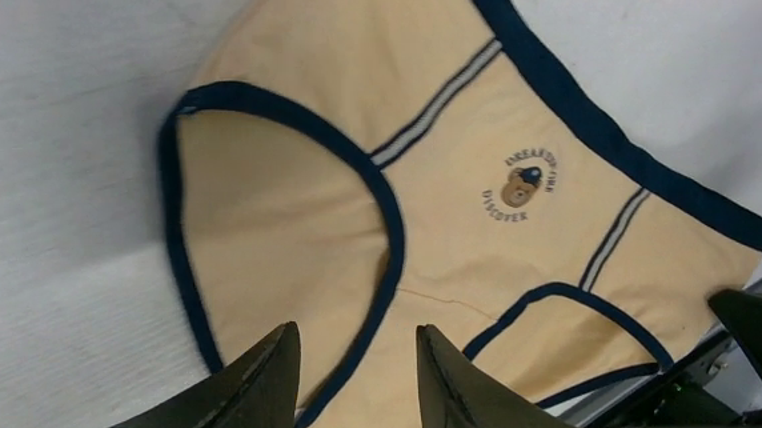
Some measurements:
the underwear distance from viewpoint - 20 cm
